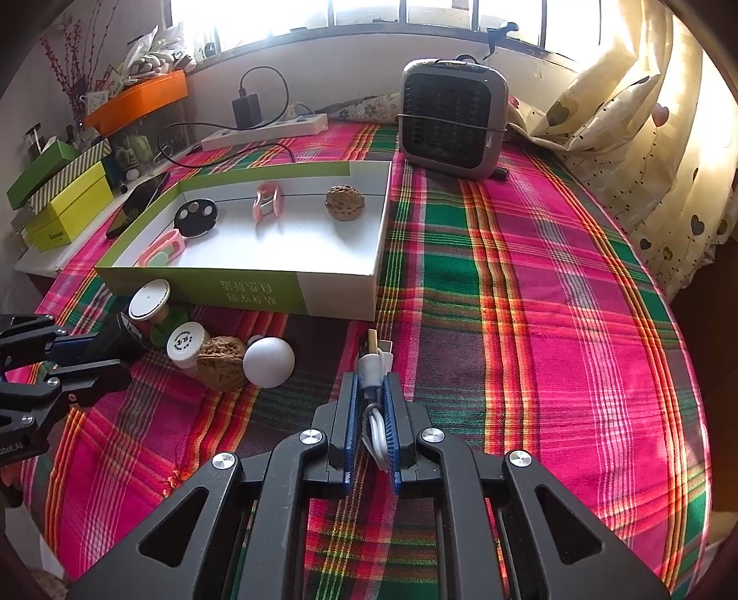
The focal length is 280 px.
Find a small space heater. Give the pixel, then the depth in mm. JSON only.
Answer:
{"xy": [455, 124], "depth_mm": 231}

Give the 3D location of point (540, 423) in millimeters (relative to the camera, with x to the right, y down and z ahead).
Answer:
(86, 57, 114)

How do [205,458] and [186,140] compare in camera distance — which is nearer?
[205,458]

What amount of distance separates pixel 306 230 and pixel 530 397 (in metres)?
0.194

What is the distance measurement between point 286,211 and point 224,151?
1.085ft

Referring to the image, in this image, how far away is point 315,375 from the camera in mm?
139

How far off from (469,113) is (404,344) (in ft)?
0.768

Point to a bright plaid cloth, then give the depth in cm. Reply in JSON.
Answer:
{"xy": [530, 286], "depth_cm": 17.2}

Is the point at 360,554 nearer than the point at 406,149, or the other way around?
the point at 360,554

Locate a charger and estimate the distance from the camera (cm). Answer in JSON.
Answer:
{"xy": [246, 112], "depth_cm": 40.1}

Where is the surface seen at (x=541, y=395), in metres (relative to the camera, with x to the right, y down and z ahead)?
(0.091, 0.045, 0.123)

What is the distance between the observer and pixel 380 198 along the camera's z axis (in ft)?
0.786

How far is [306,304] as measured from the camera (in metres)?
0.154

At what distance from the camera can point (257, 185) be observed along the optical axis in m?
0.249

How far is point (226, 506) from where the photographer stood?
0.168 feet

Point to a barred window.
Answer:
(415, 14)

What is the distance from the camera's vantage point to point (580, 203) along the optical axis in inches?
10.41

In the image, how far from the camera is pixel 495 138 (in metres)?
0.223

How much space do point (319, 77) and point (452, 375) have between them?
0.594 meters

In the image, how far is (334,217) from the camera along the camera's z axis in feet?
0.720

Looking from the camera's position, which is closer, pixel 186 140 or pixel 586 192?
pixel 586 192
